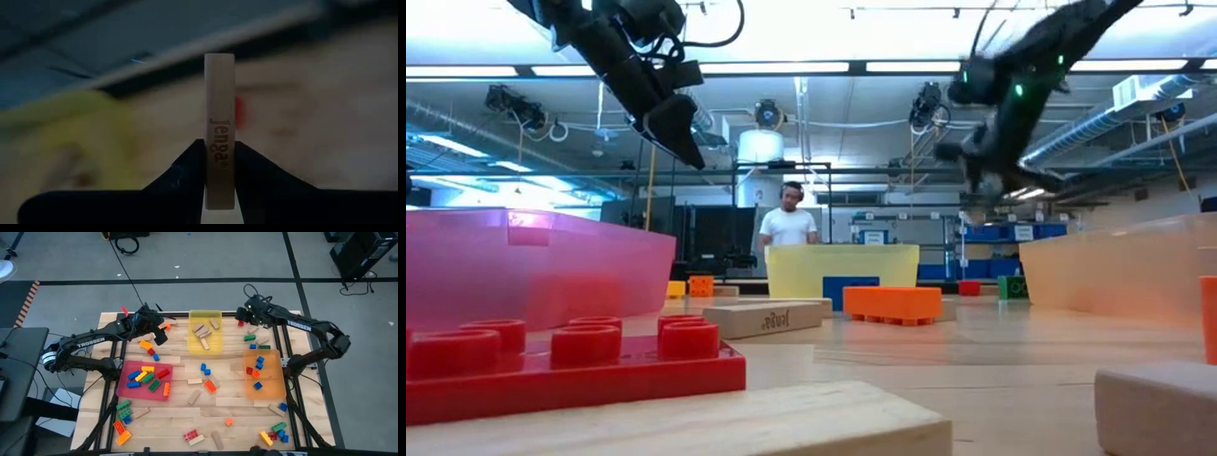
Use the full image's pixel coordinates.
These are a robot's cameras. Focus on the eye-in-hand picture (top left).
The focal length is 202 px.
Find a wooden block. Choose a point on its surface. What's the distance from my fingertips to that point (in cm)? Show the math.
Where the fingertips would meet: pixel (220, 147), depth ≈ 10.9 cm
Wooden block: pixel (219, 125), depth ≈ 9.6 cm
Forward = object depth - fingertip depth = 9.6 - 10.9 = -1.3 cm
Right of the fingertips ≈ -0.1 cm
Down from the fingertips ≈ -1.3 cm
Distance = √(forward² + right² + down²) = √((-1.3)² + (-0.1)² + (-1.3)²) = 1.8 cm
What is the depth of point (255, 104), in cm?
21.2
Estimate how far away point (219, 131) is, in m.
0.096
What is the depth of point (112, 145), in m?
0.261
